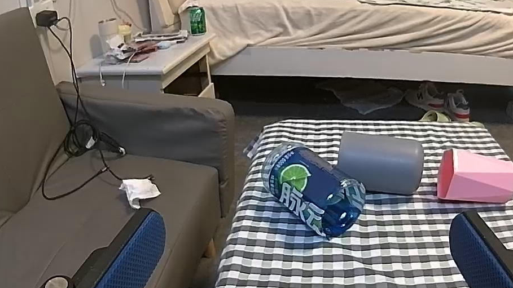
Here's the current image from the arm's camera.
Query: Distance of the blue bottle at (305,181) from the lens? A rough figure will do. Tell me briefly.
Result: The camera sees the blue bottle at (305,181) at a depth of 14 in.
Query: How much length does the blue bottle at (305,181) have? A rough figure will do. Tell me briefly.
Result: Physically, the blue bottle at (305,181) is about 5 in in length.
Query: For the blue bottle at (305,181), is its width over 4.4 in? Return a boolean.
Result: false
